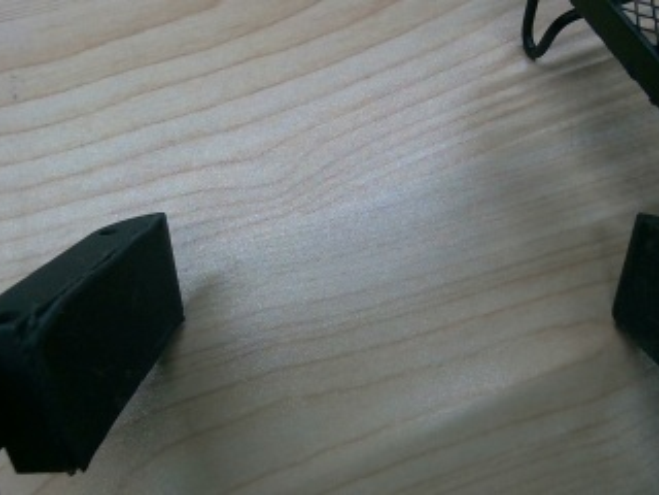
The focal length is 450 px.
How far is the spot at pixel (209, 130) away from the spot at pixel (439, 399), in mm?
87 millimetres.

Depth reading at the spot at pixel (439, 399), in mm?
99 millimetres.

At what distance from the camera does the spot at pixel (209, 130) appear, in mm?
118 millimetres.

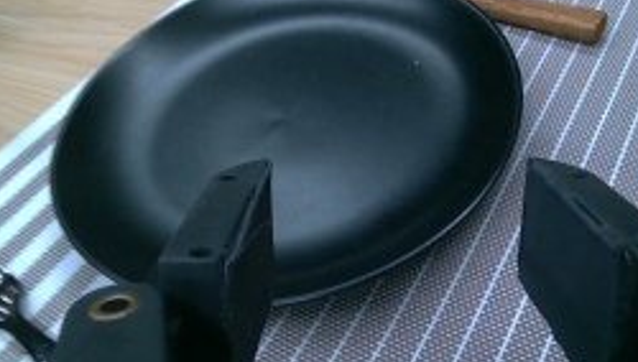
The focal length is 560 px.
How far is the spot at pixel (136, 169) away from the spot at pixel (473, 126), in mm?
159 millimetres.

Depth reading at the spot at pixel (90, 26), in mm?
377 millimetres.

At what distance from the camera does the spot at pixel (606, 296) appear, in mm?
71 millimetres.

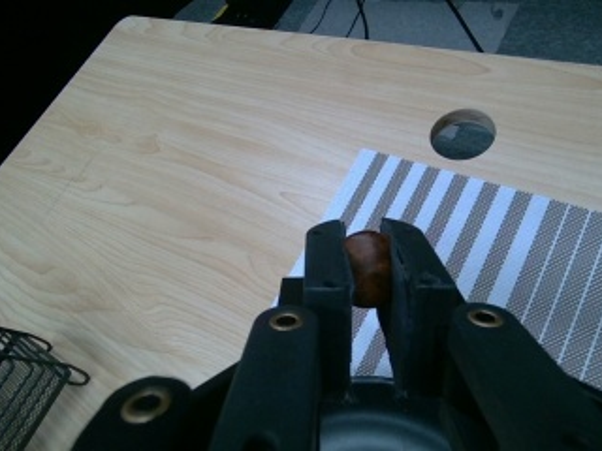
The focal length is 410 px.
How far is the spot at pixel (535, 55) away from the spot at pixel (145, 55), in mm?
1019 millimetres.

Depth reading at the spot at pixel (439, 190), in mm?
303 millimetres.

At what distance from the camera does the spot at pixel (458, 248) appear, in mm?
279 millimetres.

